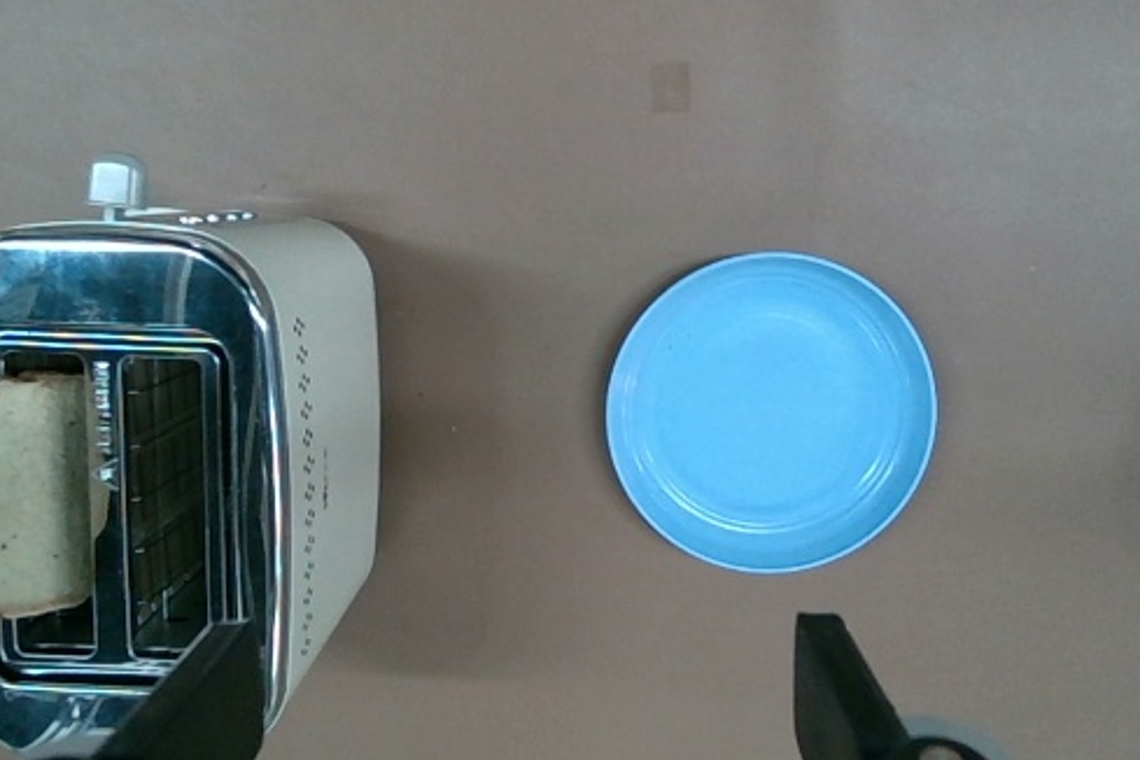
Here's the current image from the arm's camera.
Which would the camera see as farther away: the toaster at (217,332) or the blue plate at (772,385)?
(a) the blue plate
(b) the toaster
a

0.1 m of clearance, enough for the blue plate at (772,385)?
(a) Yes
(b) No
b

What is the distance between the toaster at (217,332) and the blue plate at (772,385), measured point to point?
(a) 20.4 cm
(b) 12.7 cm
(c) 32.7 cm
c

